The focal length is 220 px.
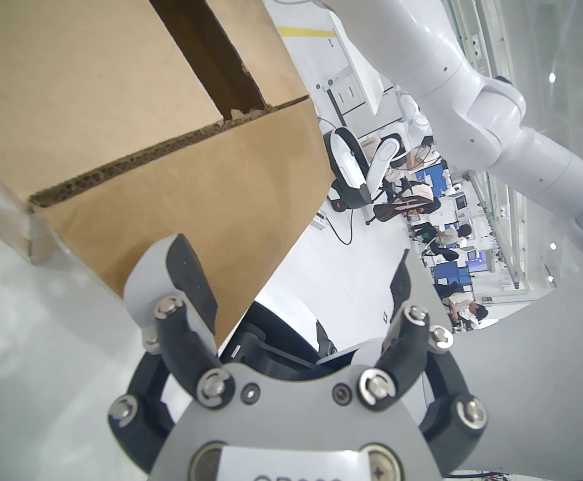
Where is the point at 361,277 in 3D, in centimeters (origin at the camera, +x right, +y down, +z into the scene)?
(71.1, 40.1, 238.7)

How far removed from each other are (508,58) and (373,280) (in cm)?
621.9

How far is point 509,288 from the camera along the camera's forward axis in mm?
5260

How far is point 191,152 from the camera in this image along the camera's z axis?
12.0 centimetres

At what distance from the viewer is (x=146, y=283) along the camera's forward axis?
0.081 metres

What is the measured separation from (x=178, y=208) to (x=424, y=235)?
207.08 inches

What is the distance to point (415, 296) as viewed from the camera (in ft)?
0.292

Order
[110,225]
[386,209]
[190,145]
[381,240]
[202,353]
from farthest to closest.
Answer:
[381,240] → [386,209] → [190,145] → [110,225] → [202,353]

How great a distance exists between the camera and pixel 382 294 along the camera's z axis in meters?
2.783

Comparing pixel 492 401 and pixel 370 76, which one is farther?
pixel 370 76

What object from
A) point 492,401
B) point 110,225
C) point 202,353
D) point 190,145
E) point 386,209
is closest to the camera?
point 202,353

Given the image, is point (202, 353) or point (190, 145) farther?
point (190, 145)

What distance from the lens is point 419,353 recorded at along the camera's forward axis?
0.070 meters

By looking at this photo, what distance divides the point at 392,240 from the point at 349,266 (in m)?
1.800

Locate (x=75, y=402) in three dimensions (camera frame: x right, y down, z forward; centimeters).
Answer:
(-19.4, 14.2, 17.1)

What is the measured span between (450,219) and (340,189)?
161.77 inches

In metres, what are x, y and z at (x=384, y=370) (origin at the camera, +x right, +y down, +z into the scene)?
(0.026, 0.039, 0.063)

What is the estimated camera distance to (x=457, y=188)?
4.704m

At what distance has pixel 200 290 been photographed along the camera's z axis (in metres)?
0.098

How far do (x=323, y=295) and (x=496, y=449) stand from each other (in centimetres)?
148.8

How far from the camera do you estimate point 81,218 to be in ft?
0.265

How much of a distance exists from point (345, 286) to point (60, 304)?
199.9 centimetres

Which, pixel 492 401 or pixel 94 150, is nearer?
pixel 94 150
